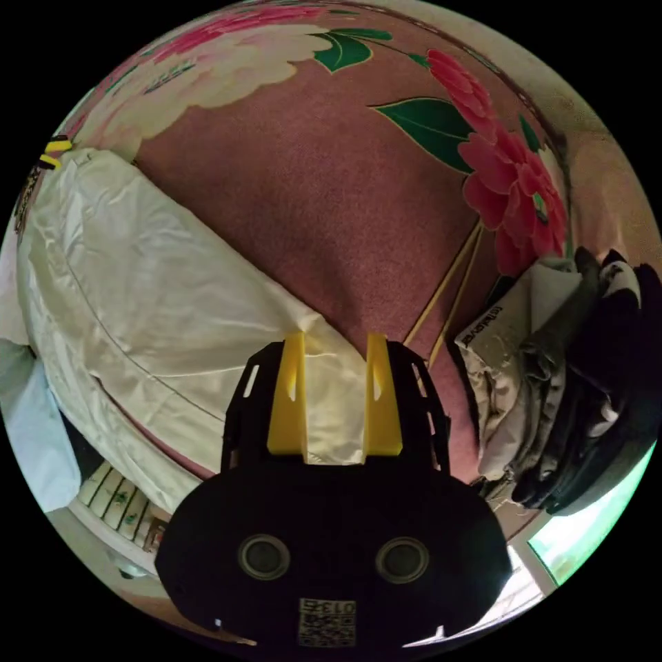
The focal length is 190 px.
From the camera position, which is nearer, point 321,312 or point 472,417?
point 321,312

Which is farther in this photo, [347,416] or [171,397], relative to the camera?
[347,416]

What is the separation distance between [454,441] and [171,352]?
0.46 m

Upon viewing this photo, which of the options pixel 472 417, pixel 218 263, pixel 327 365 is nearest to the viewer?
pixel 218 263

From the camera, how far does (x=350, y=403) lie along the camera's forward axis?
22.2 centimetres

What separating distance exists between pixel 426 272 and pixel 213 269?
0.23 metres

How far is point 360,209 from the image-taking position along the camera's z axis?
17.6cm

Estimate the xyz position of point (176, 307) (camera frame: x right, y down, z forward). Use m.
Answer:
(-0.151, -0.026, 0.149)

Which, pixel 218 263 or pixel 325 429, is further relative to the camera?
pixel 325 429

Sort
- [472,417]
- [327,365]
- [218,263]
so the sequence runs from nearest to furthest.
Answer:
[218,263], [327,365], [472,417]

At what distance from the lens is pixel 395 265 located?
0.20 m

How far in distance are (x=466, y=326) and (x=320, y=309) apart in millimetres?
205

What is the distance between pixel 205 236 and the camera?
14.0 cm

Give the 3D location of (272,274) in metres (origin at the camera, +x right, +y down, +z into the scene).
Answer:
(-0.058, -0.058, 0.172)

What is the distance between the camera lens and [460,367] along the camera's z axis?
0.25m

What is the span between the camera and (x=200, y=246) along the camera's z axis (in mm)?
140

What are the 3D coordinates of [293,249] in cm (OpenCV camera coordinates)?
(-3.8, -8.2, 17.2)

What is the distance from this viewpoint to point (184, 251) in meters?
0.14

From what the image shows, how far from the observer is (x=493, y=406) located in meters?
0.21

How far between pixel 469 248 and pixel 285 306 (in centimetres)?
25.2

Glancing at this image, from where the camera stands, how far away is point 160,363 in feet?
0.49

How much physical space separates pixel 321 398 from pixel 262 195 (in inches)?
8.80

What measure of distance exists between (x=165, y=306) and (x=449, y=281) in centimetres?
32.4
